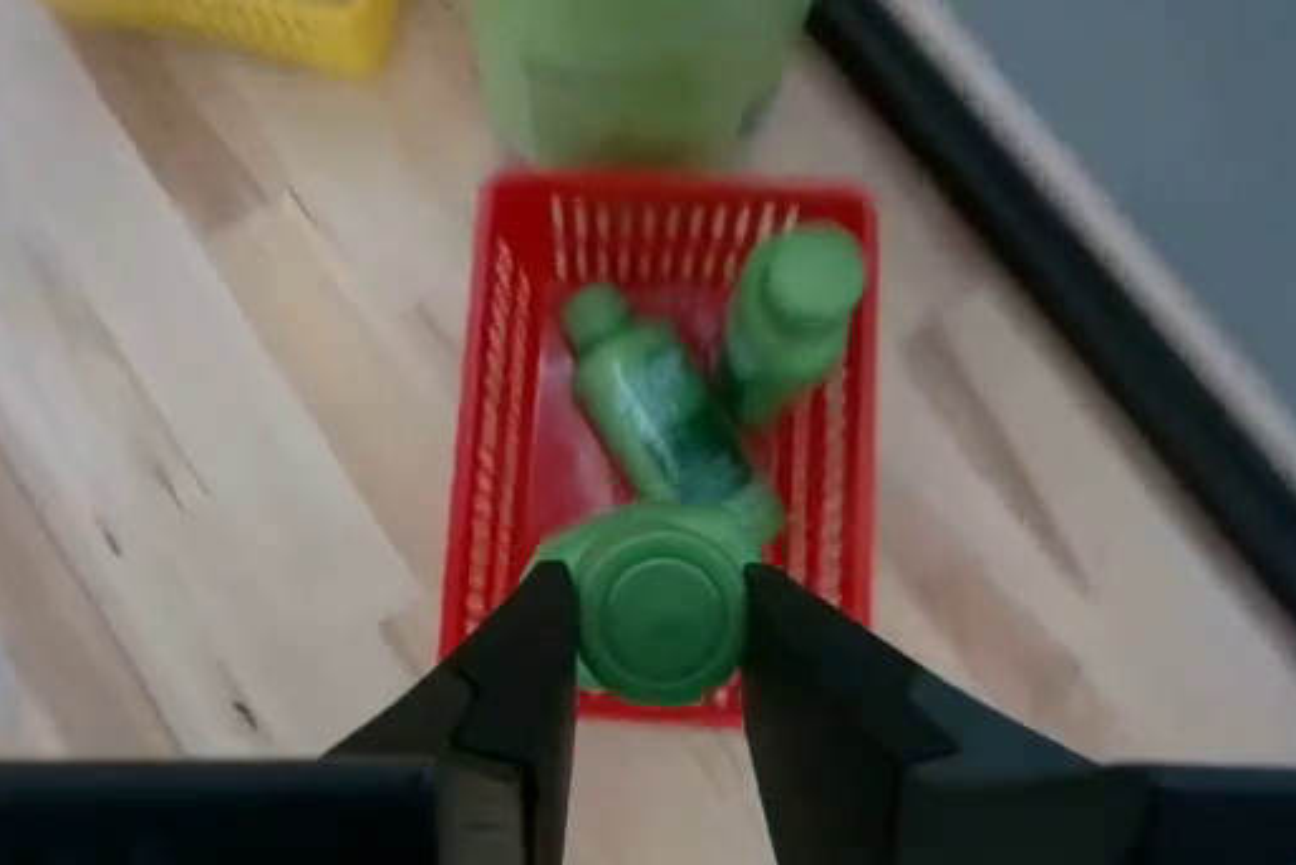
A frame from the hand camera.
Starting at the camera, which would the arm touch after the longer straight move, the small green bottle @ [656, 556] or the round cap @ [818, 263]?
the round cap
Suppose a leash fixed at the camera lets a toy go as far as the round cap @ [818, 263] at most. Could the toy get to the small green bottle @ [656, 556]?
yes
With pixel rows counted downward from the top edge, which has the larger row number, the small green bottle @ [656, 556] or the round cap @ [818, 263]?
the small green bottle
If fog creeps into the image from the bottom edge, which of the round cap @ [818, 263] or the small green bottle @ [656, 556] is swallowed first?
the small green bottle
